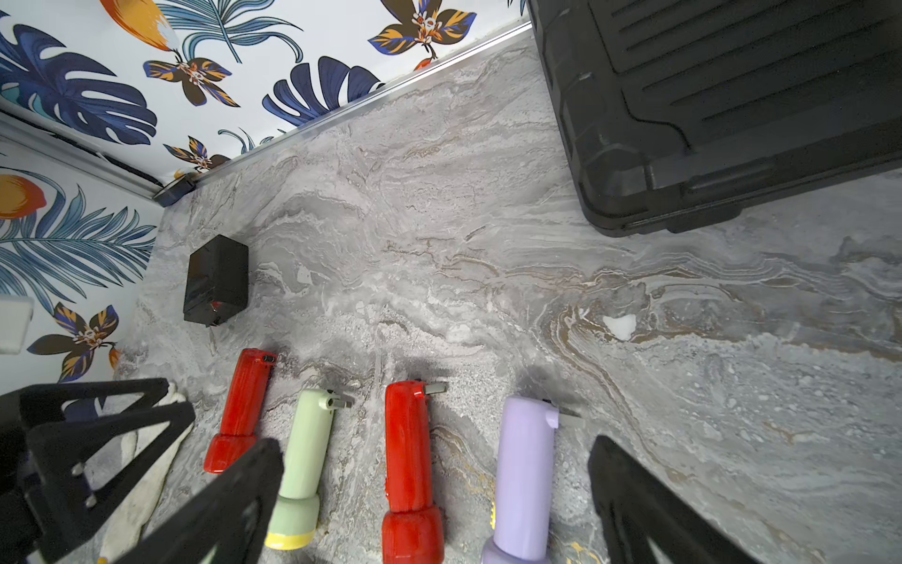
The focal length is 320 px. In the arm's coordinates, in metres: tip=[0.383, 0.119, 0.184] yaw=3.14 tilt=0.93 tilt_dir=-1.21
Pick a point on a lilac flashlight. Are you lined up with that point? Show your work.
Lilac flashlight: at (518, 545)
Spot straight below the gripper: (530, 433)
Error right in the image ≈ -0.014 m
Error up in the image ≈ -0.061 m
Image right, in the arm's axes = (cos(yaw), sin(yaw)) = (cos(3.14), sin(3.14)) = (-1.000, 0.002)
Image up, in the arm's axes = (-sin(yaw), cos(yaw)) = (-0.002, -1.000)
Move = error right × image right + error up × image up = -0.014 × (-1.000, 0.002) + (-0.061) × (-0.002, -1.000) = (0.014, 0.061) m
New position = tip + move = (0.383, 0.119) + (0.014, 0.061) = (0.397, 0.180) m
Length of the move = √(0.014² + 0.061²) = 0.063 m
Lined up (within 0.02 m)? 0.063 ≥ 0.02, so no
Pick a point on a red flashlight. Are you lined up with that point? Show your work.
Red flashlight: at (236, 437)
Spot straight below the gripper: (530, 433)
Error right in the image ≈ -0.315 m
Error up in the image ≈ -0.013 m
Image right, in the arm's axes = (cos(yaw), sin(yaw)) = (cos(3.14), sin(3.14)) = (-1.000, 0.002)
Image up, in the arm's axes = (-sin(yaw), cos(yaw)) = (-0.002, -1.000)
Move = error right × image right + error up × image up = -0.315 × (-1.000, 0.002) + (-0.013) × (-0.002, -1.000) = (0.315, 0.012) m
New position = tip + move = (0.383, 0.119) + (0.315, 0.012) = (0.698, 0.131) m
Length of the move = √(0.315² + 0.012²) = 0.315 m
Lined up (within 0.02 m)? 0.315 ≥ 0.02, so no
